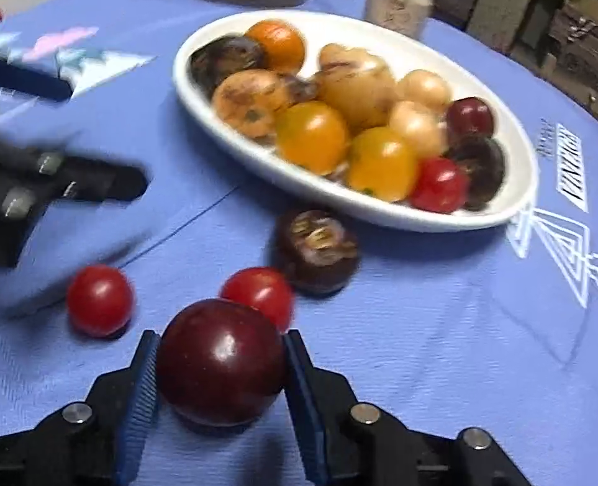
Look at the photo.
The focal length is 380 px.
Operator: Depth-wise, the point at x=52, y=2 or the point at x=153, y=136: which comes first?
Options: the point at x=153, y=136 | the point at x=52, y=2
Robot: the point at x=153, y=136
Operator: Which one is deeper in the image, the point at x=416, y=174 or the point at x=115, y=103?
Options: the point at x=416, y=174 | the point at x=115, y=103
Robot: the point at x=115, y=103
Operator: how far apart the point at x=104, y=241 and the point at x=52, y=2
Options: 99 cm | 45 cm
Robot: 45 cm
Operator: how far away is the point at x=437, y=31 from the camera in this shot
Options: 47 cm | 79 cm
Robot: 47 cm
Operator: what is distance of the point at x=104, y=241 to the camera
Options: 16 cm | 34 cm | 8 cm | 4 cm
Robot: 16 cm
